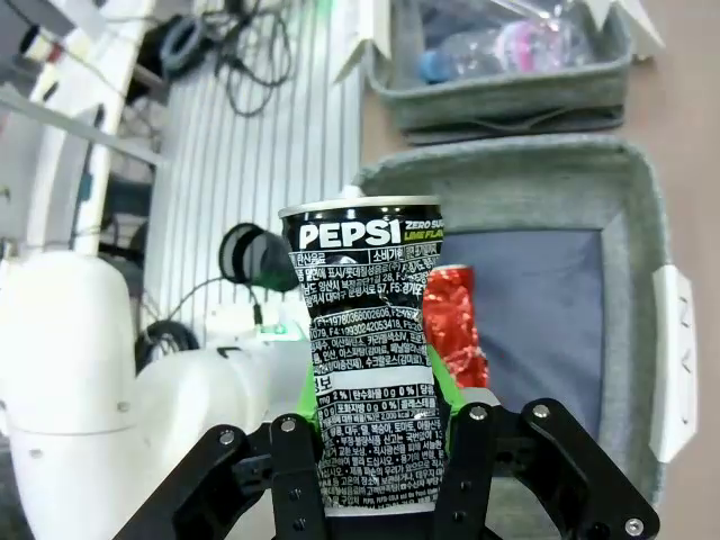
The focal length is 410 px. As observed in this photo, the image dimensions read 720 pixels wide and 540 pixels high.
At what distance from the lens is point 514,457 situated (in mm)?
104

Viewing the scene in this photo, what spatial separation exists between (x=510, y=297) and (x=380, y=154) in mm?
193

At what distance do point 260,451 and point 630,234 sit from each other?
12.43 inches

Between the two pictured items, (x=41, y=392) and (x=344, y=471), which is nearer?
(x=344, y=471)

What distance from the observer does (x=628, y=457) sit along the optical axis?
258 mm

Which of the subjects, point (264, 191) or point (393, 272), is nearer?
point (393, 272)

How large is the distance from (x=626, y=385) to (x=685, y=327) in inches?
3.00

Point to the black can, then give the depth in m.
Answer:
[377, 350], 0.122 m

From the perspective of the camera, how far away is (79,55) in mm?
774

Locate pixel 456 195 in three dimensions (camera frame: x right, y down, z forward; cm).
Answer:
(8.1, -7.0, 33.6)

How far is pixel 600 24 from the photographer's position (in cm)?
26.8

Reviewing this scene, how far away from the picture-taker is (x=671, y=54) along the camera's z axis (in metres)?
0.296

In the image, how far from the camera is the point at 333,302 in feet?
0.405

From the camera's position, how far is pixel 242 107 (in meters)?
0.658

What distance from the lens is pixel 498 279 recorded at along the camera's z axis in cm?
34.0

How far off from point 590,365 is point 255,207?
1.692ft

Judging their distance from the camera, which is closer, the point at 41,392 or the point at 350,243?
the point at 350,243

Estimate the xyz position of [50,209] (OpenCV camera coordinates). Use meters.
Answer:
(-0.669, -0.146, 0.695)
